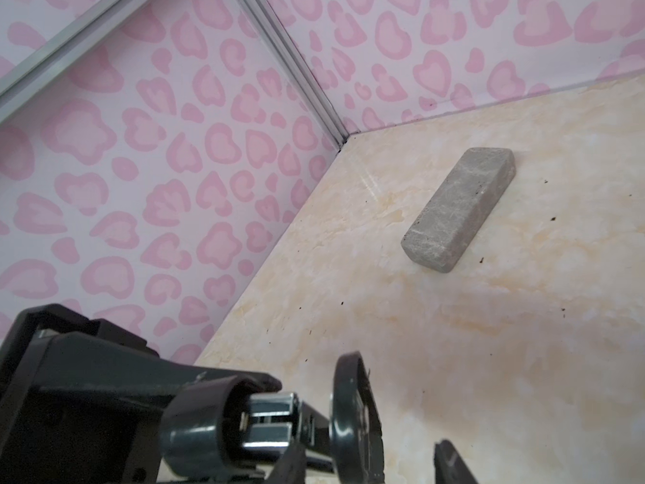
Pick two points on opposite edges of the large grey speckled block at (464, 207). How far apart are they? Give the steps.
Actual span ≈ 7.0 cm
Edges: (437, 189), (484, 220)
Apparent span = sqrt((484 - 437)^2 + (220 - 189)^2) = 56 px
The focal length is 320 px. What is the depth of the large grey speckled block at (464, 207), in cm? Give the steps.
Distance from the camera = focal length * actual span / apparent span = 320 * 7.0 / 56 = 40.0 cm
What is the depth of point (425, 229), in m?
0.39
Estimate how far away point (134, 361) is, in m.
0.12
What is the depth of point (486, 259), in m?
0.36
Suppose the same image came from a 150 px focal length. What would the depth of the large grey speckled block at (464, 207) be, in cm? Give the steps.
Distance from the camera = focal length * actual span / apparent span = 150 * 7.0 / 56 = 18.8 cm
